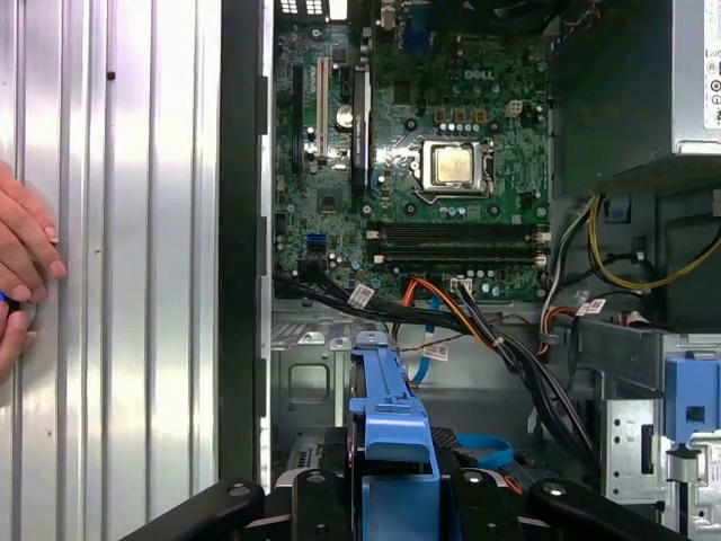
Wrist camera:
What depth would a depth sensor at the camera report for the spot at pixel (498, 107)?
Roughly 0.400 meters
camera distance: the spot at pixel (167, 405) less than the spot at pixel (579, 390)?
No
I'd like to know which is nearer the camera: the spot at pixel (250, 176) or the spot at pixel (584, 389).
The spot at pixel (250, 176)
